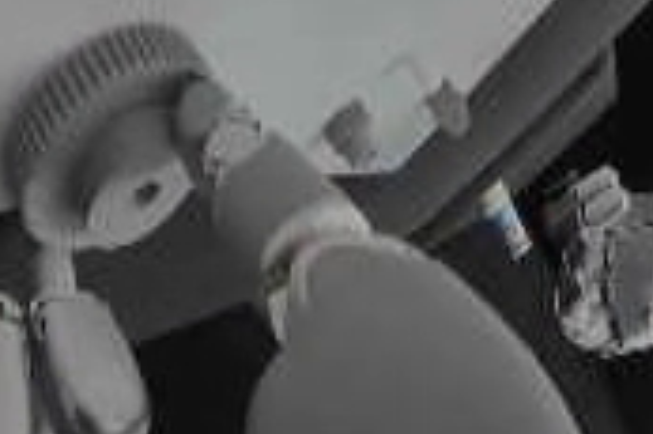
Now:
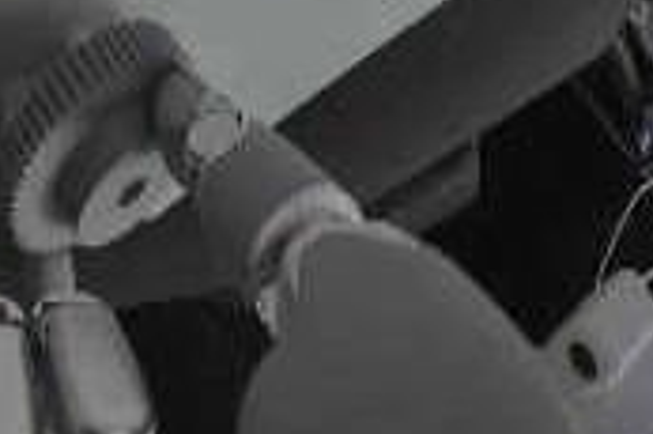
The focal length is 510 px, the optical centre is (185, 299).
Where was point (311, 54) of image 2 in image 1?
[509, 25]
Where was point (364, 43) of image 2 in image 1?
[538, 6]
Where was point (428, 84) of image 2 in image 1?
[575, 16]
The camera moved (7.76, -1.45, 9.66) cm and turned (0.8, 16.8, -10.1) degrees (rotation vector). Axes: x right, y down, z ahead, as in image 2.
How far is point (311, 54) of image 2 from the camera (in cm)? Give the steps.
Same point in image 1: (509, 25)
Lens distortion: too large to triangulate
Depth ≈ 20.4 cm
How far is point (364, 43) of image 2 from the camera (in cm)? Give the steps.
Same point in image 1: (538, 6)
Lens distortion: too large to triangulate
Depth ≈ 21.5 cm
